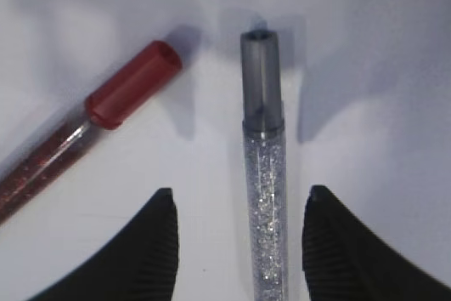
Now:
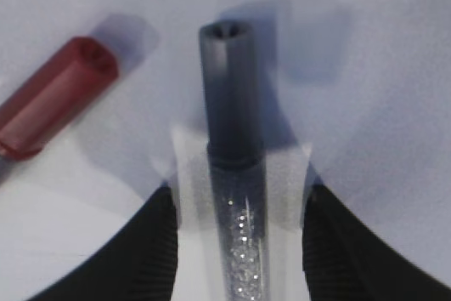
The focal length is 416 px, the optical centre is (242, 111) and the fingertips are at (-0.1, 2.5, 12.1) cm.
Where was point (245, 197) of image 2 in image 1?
[270, 160]
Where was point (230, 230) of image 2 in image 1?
[258, 188]
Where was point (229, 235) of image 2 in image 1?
[257, 193]
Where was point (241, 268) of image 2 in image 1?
[266, 221]
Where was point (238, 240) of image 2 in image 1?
[264, 197]
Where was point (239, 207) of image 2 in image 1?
[265, 169]
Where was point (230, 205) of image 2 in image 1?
[258, 167]
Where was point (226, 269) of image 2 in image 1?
[253, 223]
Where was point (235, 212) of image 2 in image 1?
[262, 173]
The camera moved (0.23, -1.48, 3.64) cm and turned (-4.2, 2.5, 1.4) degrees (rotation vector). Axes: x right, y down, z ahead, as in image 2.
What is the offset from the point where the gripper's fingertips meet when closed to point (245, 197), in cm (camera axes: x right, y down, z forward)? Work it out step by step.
In image 1: (270, 160)
Lens distortion: small
With the camera's turn undone = (270, 160) rotated by (4.2, -2.5, -1.4) degrees = (252, 129)
Parallax in y = 129 − 197 = -68 px
Pixels from centre = 129 − 111 = 18 px
Depth = (focal length × move down − pixels from centre × move ahead) / parallax = (416 × (-1.48) − 18 × 3.64) / (-68) = (-615.68 − 65.52) / (-68) = -681.2 / (-68) = 10.0 cm
Right of the camera = (x − centre x) × depth / focal length = (245 − 242) × 10.0 / 416 = 0.1 cm
Down from the camera = (y − centre y) × depth / focal length = (197 − 111) × 10.0 / 416 = 2.1 cm
Offset = (right, down, depth) − fingertips = (0.1, 2.1, 10.0) − (-0.1, 2.5, 12.1) = (0.2, -0.4, -2.1) cm
Would closing now pinch that exact spot? maybe
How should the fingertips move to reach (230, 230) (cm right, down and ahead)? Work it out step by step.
In image 1: (258, 188)
Lens distortion: small
With the camera's turn undone = (258, 188) rotated by (4.2, -2.5, -1.4) degrees = (241, 157)
Parallax in y = 157 − 230 = -73 px
Pixels from centre = 157 − 111 = 46 px
Depth = (focal length × move down − pixels from centre × move ahead) / parallax = (416 × (-1.48) − 46 × 3.64) / (-73) = (-615.68 − 167.44) / (-73) = -783.12 / (-73) = 10.7 cm
Right of the camera = (x − centre x) × depth / focal length = (230 − 242) × 10.7 / 416 = -0.3 cm
Down from the camera = (y − centre y) × depth / focal length = (230 − 111) × 10.7 / 416 = 3.1 cm
Offset = (right, down, depth) − fingertips = (-0.3, 3.1, 10.7) − (-0.1, 2.5, 12.1) = (-0.2, 0.6, -1.4) cm
Would closing now pinch that exact spot? yes
